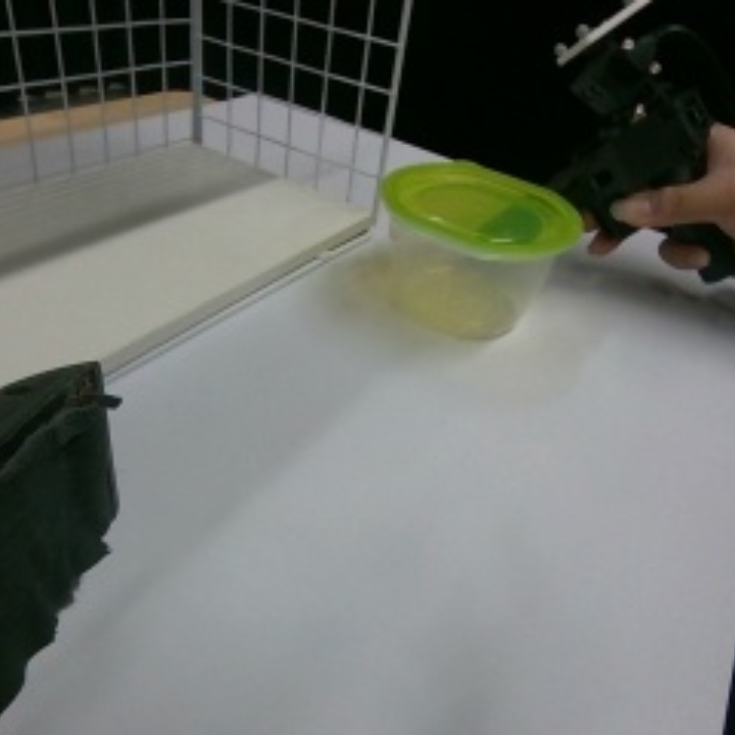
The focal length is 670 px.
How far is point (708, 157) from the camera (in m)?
0.376
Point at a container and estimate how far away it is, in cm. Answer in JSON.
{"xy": [479, 274], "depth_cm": 33.0}
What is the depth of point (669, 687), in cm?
20.6
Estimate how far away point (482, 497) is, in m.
0.259
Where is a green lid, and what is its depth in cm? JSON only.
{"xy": [473, 206], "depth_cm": 36.8}
